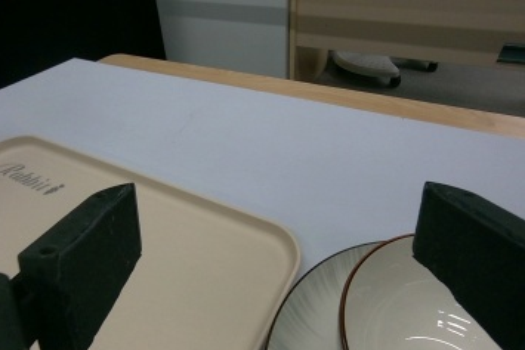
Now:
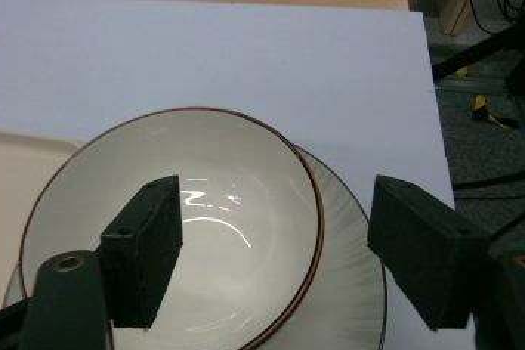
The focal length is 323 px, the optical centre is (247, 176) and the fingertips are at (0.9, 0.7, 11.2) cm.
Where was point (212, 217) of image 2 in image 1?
[436, 339]
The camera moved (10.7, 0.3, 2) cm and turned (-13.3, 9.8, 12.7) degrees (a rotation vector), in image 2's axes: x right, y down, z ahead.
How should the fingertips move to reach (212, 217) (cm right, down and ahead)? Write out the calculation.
Match in image 1: (436, 339)
Lens distortion: small
Corrected for the turn = (436, 339) rotated by (13.3, -9.8, -12.7) degrees = (377, 213)
Parallax in x = 377 - 212 = 165 px
Pixels from centre = 377 - 247 = 130 px
Depth = (focal length * move right - pixels from centre * move ahead) / parallax = (323 * 10.7 - 130 * 2) / 165 = (3456.1 - 260) / 165 = 3196.1 / 165 = 19.4 cm
Right of the camera = (x - centre x) * depth / focal length = (212 - 247) * 19.4 / 323 = -2.1 cm
Down from the camera = (y - centre y) * depth / focal length = (217 - 176) * 19.4 / 323 = 2.5 cm
From the fingertips = (right, down, depth) - fingertips = (-2.1, 2.5, 19.4) - (0.9, 0.7, 11.2) = (-3.0, 1.8, 8.2) cm
Between the fingers? no
